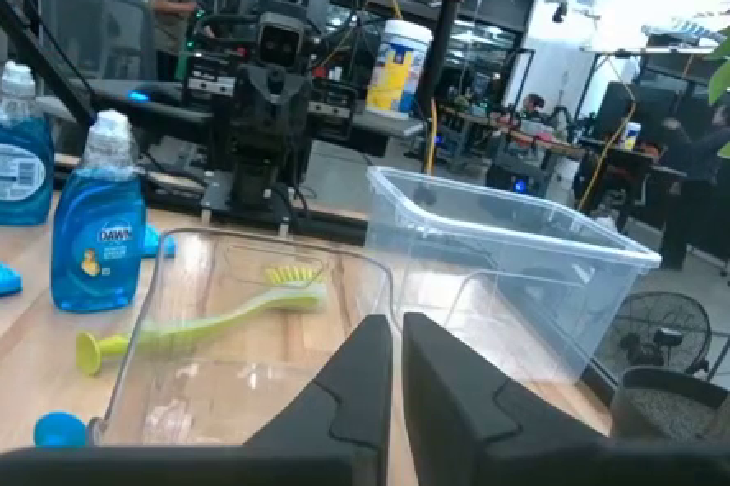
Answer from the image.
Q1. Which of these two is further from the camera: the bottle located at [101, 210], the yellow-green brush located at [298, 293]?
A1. The yellow-green brush.

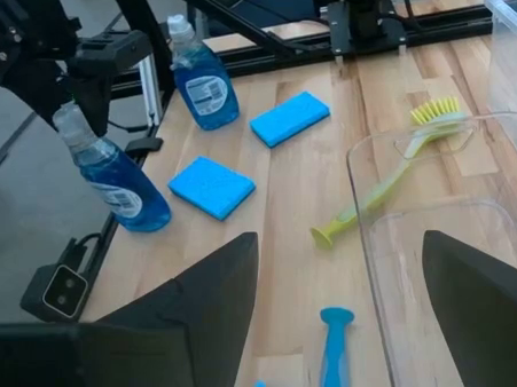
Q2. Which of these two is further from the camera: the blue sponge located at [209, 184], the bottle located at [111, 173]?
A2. The blue sponge.

